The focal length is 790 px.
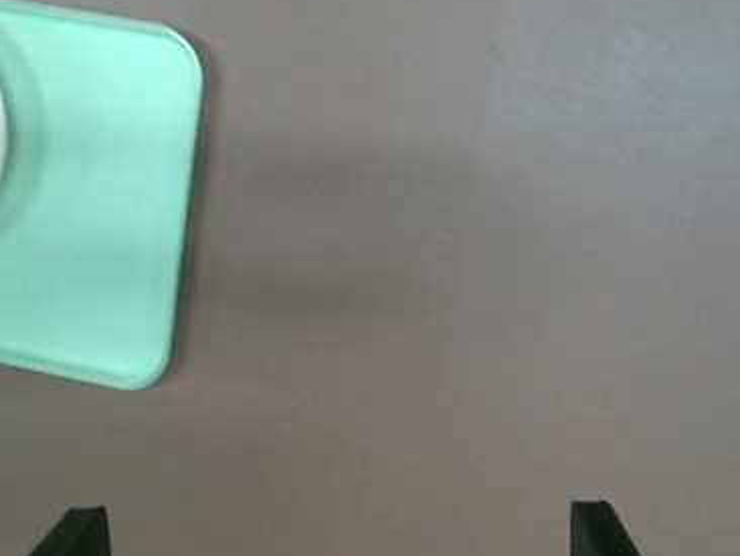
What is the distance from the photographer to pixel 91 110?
561 millimetres

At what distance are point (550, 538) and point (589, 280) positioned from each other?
0.636 feet

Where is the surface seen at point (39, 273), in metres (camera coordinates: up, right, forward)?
(0.004, -0.247, 0.593)

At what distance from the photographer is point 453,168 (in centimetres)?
53.3

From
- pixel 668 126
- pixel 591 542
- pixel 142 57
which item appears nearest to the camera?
pixel 591 542

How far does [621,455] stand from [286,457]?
0.244 metres

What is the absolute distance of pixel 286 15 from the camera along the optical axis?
0.529 m

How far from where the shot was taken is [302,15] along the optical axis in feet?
1.730

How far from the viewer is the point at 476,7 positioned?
0.509 meters

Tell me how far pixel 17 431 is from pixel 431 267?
0.353 meters

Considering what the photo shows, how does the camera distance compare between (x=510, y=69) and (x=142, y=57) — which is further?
(x=142, y=57)

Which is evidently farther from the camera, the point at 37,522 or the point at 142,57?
the point at 37,522

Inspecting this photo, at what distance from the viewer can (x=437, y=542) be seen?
59.0 cm

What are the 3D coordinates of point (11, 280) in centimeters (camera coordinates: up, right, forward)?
(-0.1, -27.0, 59.7)

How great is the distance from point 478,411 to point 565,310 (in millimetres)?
96

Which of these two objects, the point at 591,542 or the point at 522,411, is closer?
the point at 591,542

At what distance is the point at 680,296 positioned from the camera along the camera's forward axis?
20.73 inches

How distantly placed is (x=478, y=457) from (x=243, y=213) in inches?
9.62

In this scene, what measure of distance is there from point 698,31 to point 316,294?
313 mm

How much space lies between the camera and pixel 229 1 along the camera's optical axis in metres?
0.533

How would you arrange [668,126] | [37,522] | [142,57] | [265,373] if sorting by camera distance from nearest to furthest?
[668,126]
[142,57]
[265,373]
[37,522]

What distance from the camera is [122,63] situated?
55.1 cm

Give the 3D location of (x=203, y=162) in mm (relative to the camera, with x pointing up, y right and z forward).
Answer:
(83, -119, 559)
